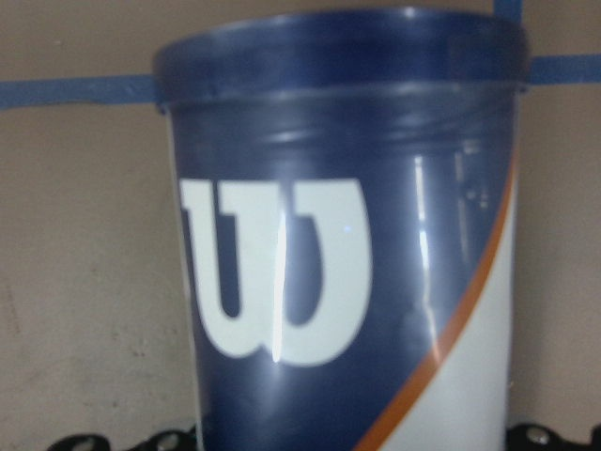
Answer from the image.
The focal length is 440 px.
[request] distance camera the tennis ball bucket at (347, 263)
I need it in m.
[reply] About 0.088 m.
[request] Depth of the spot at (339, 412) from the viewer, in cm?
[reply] About 9.2 cm.
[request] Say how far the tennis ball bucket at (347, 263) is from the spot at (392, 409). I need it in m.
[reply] About 0.033 m.
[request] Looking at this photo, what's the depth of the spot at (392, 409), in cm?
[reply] About 9.2 cm.
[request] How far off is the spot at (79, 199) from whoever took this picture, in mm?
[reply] About 163 mm.
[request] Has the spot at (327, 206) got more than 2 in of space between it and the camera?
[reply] Yep.
